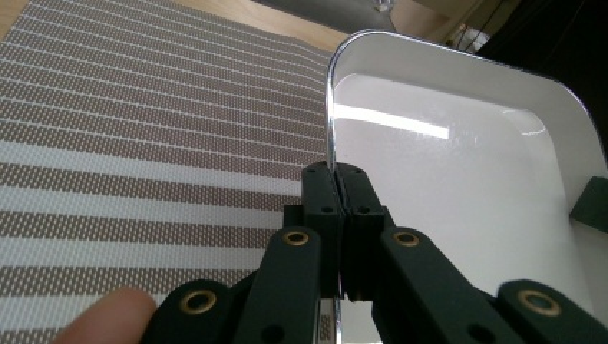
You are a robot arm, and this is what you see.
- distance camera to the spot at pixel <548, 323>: 2 inches
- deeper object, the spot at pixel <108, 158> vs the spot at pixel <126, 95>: The spot at pixel <126, 95>
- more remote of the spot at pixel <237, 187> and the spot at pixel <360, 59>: The spot at pixel <237, 187>
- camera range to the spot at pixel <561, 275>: 5 inches
